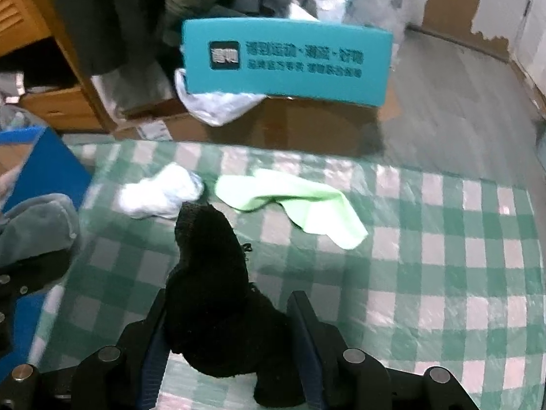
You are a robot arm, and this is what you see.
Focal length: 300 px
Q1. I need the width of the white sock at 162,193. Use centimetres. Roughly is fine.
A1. The physical width of the white sock at 162,193 comes out to 5cm.

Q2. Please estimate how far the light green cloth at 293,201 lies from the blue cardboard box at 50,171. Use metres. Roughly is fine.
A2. The distance from the light green cloth at 293,201 to the blue cardboard box at 50,171 is 0.28m.

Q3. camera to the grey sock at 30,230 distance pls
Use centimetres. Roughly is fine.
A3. The grey sock at 30,230 has a depth from the camera of 13cm.

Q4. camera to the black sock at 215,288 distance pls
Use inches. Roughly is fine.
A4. The black sock at 215,288 is at a depth of 4in.

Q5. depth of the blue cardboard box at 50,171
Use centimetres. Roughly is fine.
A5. Along the camera's viewing axis, the blue cardboard box at 50,171 is 30cm out.

